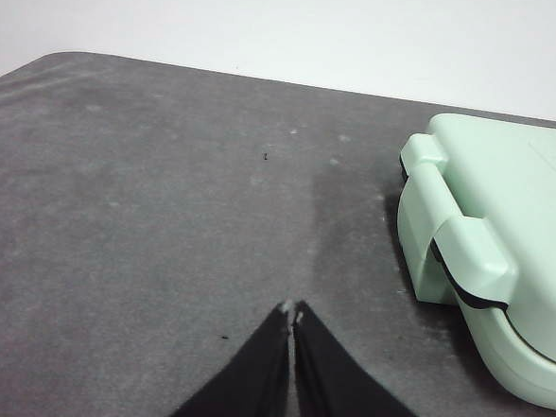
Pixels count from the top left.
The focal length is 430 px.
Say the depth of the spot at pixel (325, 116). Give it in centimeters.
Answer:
approx. 59 cm
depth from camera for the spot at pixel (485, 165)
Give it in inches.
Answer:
approx. 12 in
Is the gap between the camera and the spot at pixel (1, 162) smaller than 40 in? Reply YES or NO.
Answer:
YES
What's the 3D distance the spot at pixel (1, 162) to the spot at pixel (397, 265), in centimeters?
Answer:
approx. 35 cm
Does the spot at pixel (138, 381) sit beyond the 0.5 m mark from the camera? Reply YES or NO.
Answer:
NO
